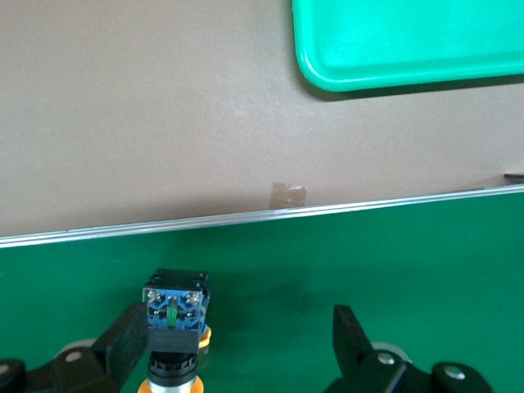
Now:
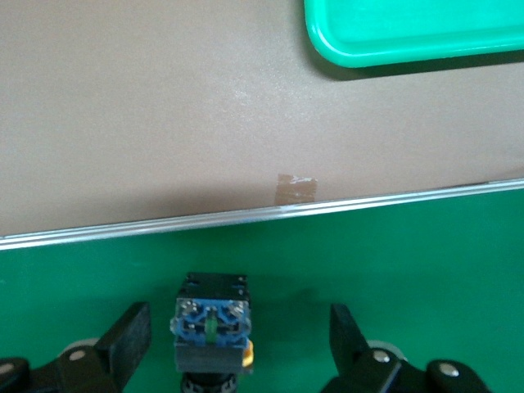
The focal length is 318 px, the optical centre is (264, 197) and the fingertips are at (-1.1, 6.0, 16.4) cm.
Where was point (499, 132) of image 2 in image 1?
[469, 147]
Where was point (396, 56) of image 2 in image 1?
[374, 82]
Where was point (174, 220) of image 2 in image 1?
[175, 222]
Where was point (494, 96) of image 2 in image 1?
[463, 116]
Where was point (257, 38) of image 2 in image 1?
[254, 64]
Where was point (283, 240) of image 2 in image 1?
[274, 238]
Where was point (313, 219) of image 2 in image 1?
[300, 221]
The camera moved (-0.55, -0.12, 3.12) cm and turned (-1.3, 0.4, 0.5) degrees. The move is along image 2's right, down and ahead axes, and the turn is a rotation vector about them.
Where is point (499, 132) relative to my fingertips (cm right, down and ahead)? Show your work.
In image 1: (469, 147)
Lens distortion: small
Corrected for the turn = (469, 147) rotated by (1.3, -0.4, -0.5) degrees = (466, 138)
Disparity in x = 466 - 499 = -33 px
Pixels from centre = 466 - 264 = 202 px
Depth = (focal length * move right - pixels from centre * move ahead) / disparity = (318 * (-0.55) - 202 * 3.12) / (-33) = (-174.9 - 630.24) / (-33) = -805.14 / (-33) = 24.4 cm
Right of the camera ~ 18.3 cm
Down from the camera ~ -5.1 cm
Offset = (right, down, depth) - fingertips = (18.3, -5.1, 24.4) - (-1.1, 6.0, 16.4) = (19.4, -11.1, 8.0) cm
Between the fingers? no
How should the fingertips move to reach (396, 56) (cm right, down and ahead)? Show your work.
In image 1: (374, 82)
Lens distortion: small
Corrected for the turn = (374, 82) rotated by (1.3, -0.4, -0.5) degrees = (371, 73)
Disparity in x = 371 - 396 = -25 px
Pixels from centre = 371 - 264 = 107 px
Depth = (focal length * move right - pixels from centre * move ahead) / disparity = (318 * (-0.55) - 107 * 3.12) / (-25) = (-174.9 - 333.84) / (-25) = -508.74 / (-25) = 20.3 cm
Right of the camera ~ 8.6 cm
Down from the camera ~ -9.2 cm
Offset = (right, down, depth) - fingertips = (8.6, -9.2, 20.3) - (-1.1, 6.0, 16.4) = (9.7, -15.2, 3.9) cm
Between the fingers? no
